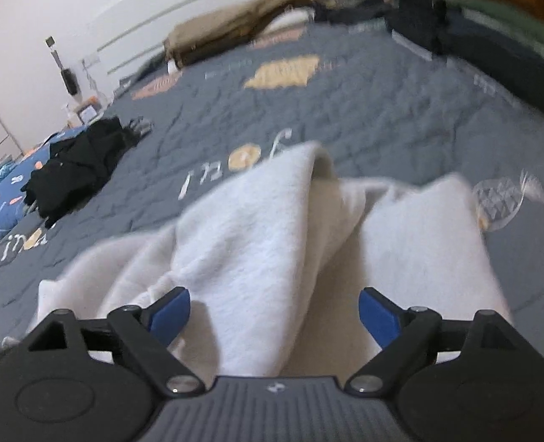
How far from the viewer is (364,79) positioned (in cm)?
57.5

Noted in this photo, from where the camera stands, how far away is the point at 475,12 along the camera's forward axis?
0.38m

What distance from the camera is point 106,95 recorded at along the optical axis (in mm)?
1673

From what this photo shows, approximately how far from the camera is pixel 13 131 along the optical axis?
1.76m

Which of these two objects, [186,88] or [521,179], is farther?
[186,88]

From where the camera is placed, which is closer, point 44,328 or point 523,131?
point 44,328

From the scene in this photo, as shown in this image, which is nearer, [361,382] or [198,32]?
[361,382]

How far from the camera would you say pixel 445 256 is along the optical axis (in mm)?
196

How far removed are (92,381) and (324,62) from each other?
2.703ft

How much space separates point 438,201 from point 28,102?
8.220 feet

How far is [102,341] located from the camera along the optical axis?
0.260 ft

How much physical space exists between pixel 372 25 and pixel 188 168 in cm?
84.6

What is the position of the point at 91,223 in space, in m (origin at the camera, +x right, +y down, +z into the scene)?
(-0.339, 0.005, 0.521)

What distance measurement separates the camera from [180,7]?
1.32 meters

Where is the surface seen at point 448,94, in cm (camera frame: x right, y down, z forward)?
(29.5, -21.1, 43.6)

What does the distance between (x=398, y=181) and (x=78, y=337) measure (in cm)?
35.0

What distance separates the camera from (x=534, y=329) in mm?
173
